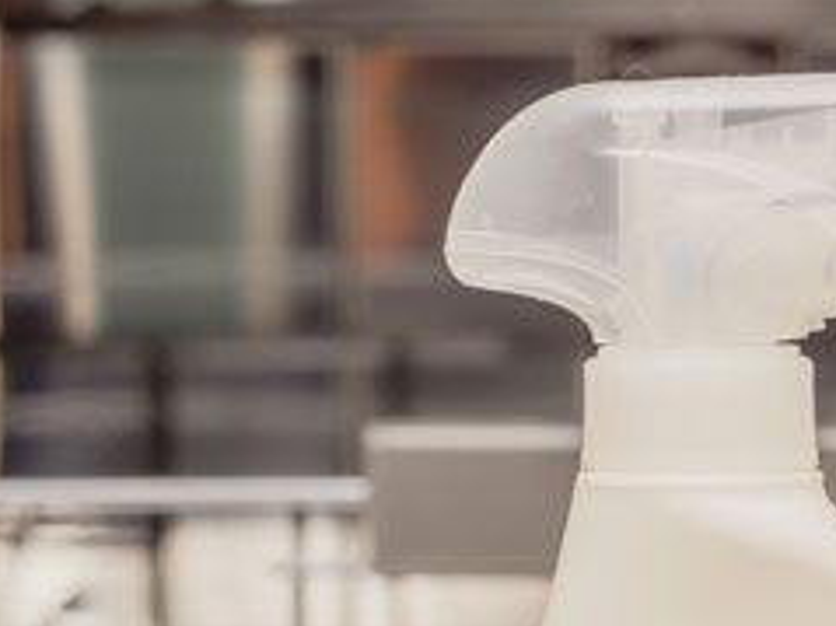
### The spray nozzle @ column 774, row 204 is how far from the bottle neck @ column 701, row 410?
0.037 m

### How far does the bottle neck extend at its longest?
0.036 m

